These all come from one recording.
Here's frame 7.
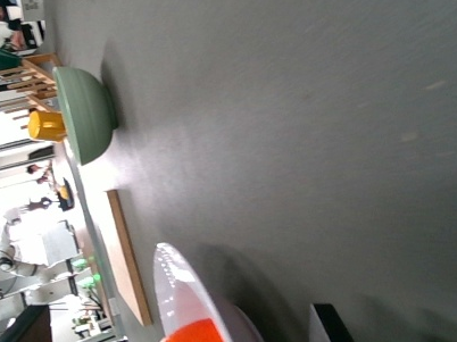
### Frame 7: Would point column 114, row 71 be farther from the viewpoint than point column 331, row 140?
yes

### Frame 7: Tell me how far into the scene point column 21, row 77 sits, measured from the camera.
approximately 109.3 cm

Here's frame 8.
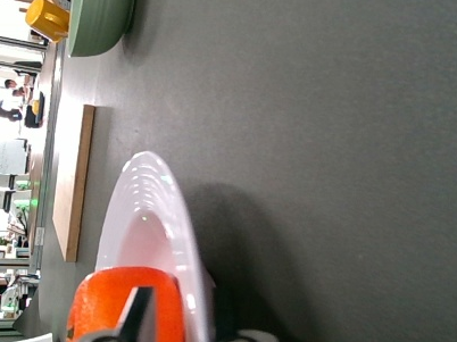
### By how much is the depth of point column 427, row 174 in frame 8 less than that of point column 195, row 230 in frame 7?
24.8 cm

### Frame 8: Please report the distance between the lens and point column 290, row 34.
approximately 18.2 cm

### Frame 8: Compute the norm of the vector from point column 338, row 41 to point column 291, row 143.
approximately 4.2 cm

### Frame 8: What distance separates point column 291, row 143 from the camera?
approximately 17.4 cm

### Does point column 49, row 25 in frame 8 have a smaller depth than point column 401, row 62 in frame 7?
no

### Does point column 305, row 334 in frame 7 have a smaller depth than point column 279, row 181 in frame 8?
no

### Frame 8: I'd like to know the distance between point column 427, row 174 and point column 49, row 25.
approximately 91.1 cm

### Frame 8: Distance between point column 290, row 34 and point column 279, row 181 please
approximately 6.0 cm

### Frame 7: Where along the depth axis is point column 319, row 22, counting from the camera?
approximately 15.3 cm

